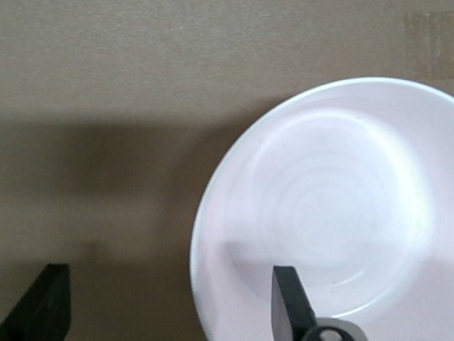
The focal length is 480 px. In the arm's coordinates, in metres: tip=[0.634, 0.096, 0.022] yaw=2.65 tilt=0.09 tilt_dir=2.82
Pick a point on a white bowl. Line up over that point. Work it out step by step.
White bowl: at (373, 185)
Going straight down, the gripper lands at: (168, 250)
Error right in the image: about 0.087 m
Error up in the image: about 0.023 m
Image right, in the arm's axes = (cos(yaw), sin(yaw)) = (cos(2.65), sin(2.65)) = (-0.882, 0.472)
Image up, in the arm's axes = (-sin(yaw), cos(yaw)) = (-0.472, -0.882)
Move = error right * image right + error up * image up = 0.087 * (-0.882, 0.472) + 0.023 * (-0.472, -0.882) = (-0.088, 0.021) m
Target = tip + move = (0.634, 0.096) + (-0.088, 0.021) = (0.546, 0.117) m
Length of the move = sqrt((-0.088)^2 + 0.021^2) = 0.090 m
Lined up before moving (within 0.02 m)? 0.090 >= 0.02, so no
